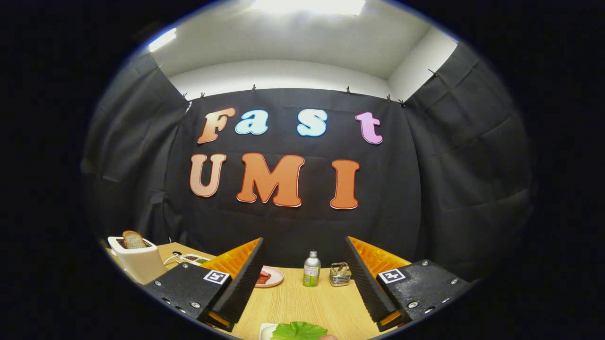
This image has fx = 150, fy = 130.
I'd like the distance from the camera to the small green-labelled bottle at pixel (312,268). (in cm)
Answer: I'd estimate 44.7 centimeters.
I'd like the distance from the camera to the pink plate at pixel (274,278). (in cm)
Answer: I'd estimate 49.8 centimeters.
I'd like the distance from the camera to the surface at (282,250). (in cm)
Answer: I'd estimate 74.5 centimeters.
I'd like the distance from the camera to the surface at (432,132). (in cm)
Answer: I'd estimate 73.6 centimeters.
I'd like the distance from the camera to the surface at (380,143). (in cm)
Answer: I'd estimate 91.7 centimeters.
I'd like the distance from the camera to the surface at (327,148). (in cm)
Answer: I'd estimate 88.3 centimeters.
